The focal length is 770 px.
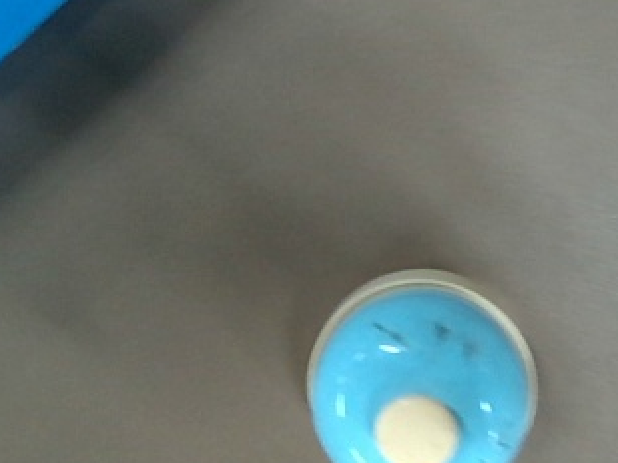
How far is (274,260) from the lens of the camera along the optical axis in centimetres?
22.8

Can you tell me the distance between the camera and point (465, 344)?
18.9 centimetres

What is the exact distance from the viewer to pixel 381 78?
0.707 feet

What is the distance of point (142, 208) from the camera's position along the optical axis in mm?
233

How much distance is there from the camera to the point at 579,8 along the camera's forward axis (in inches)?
7.99

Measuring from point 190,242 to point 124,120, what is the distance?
0.039 meters

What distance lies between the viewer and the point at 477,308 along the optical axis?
0.665 feet

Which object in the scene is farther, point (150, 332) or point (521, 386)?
point (150, 332)

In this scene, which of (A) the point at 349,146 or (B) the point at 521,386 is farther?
(A) the point at 349,146

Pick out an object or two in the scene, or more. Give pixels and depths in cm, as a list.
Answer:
- blue bell [423, 386]: 18.5 cm

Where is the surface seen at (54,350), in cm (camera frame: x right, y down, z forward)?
(-7.6, 3.6, 24.4)

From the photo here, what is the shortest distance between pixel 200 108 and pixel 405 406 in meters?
0.103

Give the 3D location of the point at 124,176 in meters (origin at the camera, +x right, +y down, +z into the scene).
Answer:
(-0.053, -0.016, 0.233)

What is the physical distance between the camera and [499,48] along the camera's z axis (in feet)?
0.683

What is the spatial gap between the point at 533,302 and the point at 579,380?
27mm

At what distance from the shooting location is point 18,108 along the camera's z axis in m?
0.236

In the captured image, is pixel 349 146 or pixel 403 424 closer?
pixel 403 424

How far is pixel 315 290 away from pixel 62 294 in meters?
0.076
